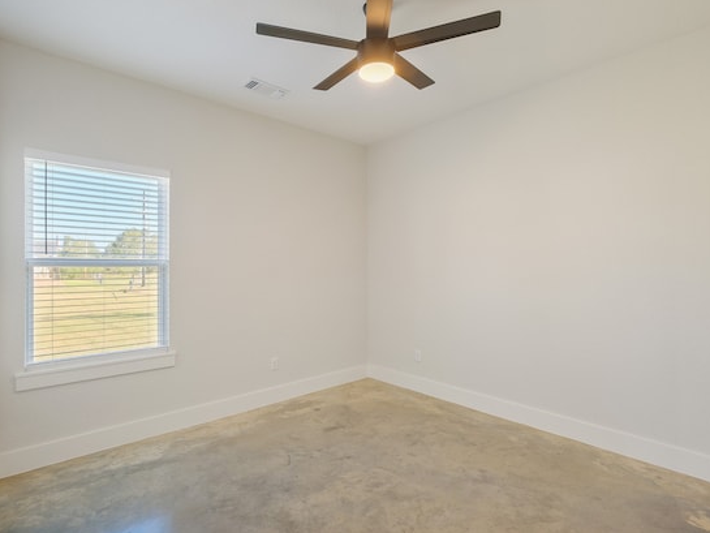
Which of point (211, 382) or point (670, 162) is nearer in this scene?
point (670, 162)

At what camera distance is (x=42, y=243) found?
2705mm

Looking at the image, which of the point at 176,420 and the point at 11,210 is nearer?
the point at 11,210

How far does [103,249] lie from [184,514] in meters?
1.88

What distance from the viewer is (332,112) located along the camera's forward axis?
12.4 feet

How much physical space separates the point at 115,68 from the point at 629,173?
3.71 m

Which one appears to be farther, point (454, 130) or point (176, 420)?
point (454, 130)

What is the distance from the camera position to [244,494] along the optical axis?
7.79ft

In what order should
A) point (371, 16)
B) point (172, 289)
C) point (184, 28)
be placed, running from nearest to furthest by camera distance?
point (371, 16) → point (184, 28) → point (172, 289)

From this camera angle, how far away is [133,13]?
2.32 meters

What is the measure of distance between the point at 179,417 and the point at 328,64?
2.95 meters

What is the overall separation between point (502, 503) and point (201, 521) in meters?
1.63

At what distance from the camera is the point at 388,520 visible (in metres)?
2.15

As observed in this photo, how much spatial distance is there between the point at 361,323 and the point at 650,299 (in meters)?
2.82

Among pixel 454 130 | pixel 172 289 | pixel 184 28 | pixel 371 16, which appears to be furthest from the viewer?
pixel 454 130

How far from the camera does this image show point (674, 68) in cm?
266

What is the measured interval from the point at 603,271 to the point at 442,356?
1659 millimetres

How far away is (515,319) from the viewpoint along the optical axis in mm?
3495

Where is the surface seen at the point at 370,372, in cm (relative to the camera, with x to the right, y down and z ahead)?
(18, 123, 478)

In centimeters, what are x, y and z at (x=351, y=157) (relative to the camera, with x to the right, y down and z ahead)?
(-5, -125, 467)

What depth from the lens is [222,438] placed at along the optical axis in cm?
313

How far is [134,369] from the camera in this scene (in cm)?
308

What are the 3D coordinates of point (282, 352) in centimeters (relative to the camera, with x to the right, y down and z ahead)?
(-72, 84, 403)
